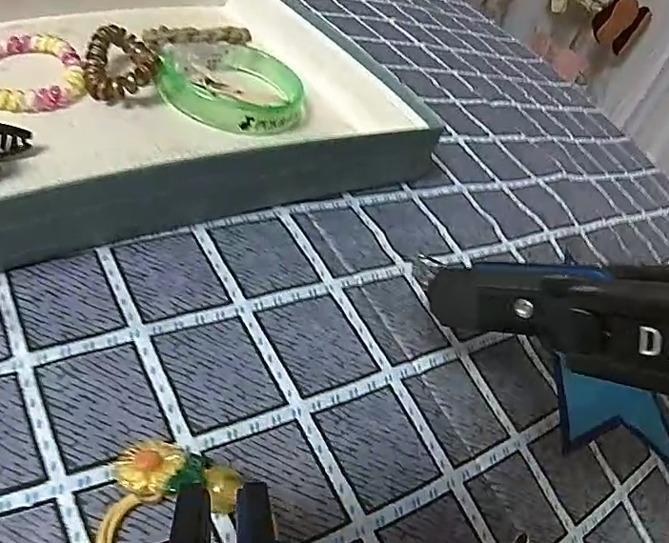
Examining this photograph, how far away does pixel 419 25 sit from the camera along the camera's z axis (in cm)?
51.6

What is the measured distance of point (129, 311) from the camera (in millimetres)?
187

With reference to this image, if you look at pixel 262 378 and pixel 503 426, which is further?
pixel 503 426

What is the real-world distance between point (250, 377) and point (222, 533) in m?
0.05

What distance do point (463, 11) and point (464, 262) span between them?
461mm

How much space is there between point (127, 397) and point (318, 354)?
0.07 m

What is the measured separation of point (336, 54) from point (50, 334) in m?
0.24

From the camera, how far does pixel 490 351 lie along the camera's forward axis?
0.785 ft

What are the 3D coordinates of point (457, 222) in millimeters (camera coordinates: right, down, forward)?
(63, -26, 295)

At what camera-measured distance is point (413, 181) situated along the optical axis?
306 millimetres

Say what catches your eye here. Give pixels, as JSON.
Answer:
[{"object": "yellow flower hair tie", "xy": [156, 475]}]

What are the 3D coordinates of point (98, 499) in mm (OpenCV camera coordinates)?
(-63, 61, 141)

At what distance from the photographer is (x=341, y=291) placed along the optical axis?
0.23 m

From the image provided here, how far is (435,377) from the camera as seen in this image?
217 millimetres

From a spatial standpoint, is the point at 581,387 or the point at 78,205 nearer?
the point at 78,205

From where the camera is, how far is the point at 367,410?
19.6 cm

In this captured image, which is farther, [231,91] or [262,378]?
[231,91]

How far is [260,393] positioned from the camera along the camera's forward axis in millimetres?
185
